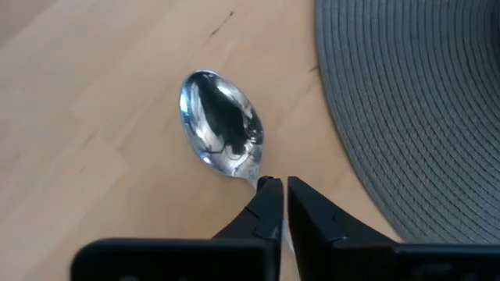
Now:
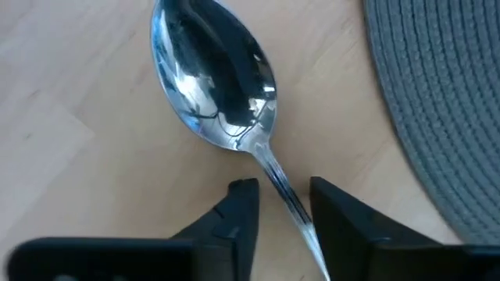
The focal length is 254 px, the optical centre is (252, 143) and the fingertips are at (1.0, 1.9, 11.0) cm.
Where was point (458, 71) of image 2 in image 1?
[391, 119]
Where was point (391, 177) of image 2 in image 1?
[348, 195]
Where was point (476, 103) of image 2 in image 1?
[406, 141]
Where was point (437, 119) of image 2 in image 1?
[379, 152]
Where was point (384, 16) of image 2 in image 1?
[336, 83]
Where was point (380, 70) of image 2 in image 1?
[336, 119]
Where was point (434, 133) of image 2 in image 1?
[379, 163]
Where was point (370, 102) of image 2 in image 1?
[331, 141]
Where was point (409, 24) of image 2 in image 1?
[353, 88]
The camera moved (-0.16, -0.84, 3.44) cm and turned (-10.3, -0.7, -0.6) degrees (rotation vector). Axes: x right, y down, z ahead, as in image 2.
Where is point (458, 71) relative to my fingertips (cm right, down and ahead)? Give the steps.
Match in image 1: (391, 119)
Lens distortion: small
Without the rotation = (391, 119) rotated by (10.3, 0.7, 0.6) degrees = (400, 73)
Shift in x = 400 - 458 = -58 px
Pixels from centre = 400 - 252 = 148 px
Depth = (focal length × move right - pixels from centre × move ahead) / shift = (254 × (-0.16) - 148 × 3.44) / (-58) = (-40.64 - 509.12) / (-58) = -549.76 / (-58) = 9.5 cm
Right of the camera = (x - centre x) × depth / focal length = (458 - 252) × 9.5 / 254 = 7.7 cm
Down from the camera = (y - centre y) × depth / focal length = (71 - 143) × 9.5 / 254 = -2.7 cm
Offset = (right, down, depth) - fingertips = (7.7, -2.7, 9.5) - (1.0, 1.9, 11.0) = (6.7, -4.6, -1.5) cm
Between the fingers? no
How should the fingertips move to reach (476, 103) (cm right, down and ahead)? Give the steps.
Match in image 1: (406, 141)
Lens distortion: small
Without the rotation = (406, 141) rotated by (10.3, 0.7, 0.6) degrees = (413, 96)
Shift in x = 413 - 476 = -63 px
Pixels from centre = 413 - 252 = 161 px
Depth = (focal length × move right - pixels from centre × move ahead) / shift = (254 × (-0.16) - 161 × 3.44) / (-63) = (-40.64 - 553.84) / (-63) = -594.48 / (-63) = 9.4 cm
Right of the camera ≈ 8.5 cm
Down from the camera ≈ -1.5 cm
Offset = (right, down, depth) - fingertips = (8.5, -1.5, 9.4) - (1.0, 1.9, 11.0) = (7.5, -3.4, -1.6) cm
Between the fingers? no
